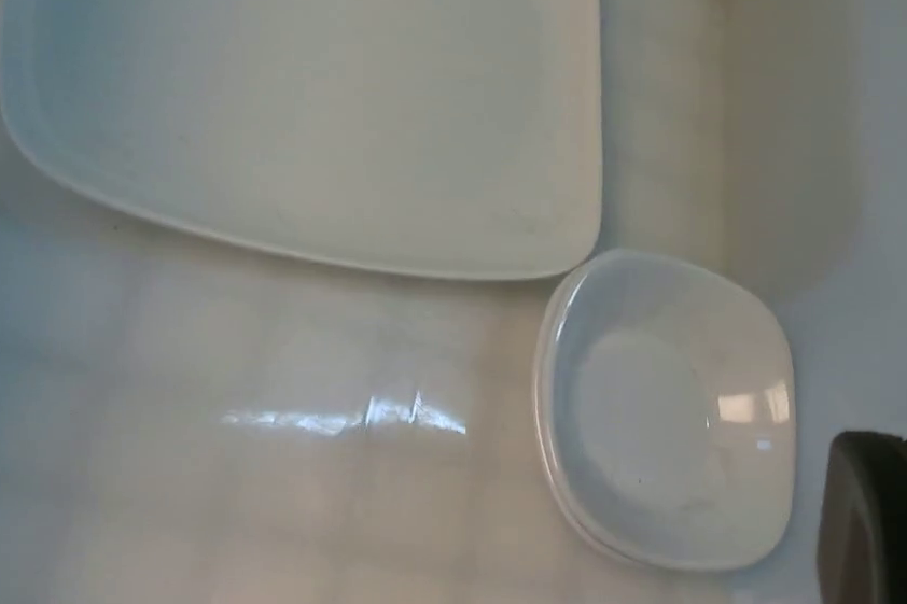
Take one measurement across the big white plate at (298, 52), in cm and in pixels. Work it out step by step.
True span ≈ 24.5 cm
Opposite edges: (1, 66), (598, 66)
Apparent span = 598 − 1 = 597 px
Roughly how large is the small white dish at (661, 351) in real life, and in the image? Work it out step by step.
True span ≈ 12.4 cm
Opposite edges: (664, 256), (664, 566)
Apparent span = 566 − 256 = 310 px
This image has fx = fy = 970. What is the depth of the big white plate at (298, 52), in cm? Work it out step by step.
Depth = focal length × true span / apparent span = 970 × 24.5 / 597 = 39.8 cm
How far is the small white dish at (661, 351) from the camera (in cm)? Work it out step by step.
Depth = focal length × true span / apparent span = 970 × 12.4 / 310 = 38.8 cm
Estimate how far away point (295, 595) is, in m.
0.335
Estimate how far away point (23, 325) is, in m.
0.316
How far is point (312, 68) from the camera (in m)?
0.394
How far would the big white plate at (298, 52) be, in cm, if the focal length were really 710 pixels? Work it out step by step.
Depth = focal length × true span / apparent span = 710 × 24.5 / 597 = 29.1 cm
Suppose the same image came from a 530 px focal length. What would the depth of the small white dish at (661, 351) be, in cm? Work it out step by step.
Depth = focal length × true span / apparent span = 530 × 12.4 / 310 = 21.2 cm
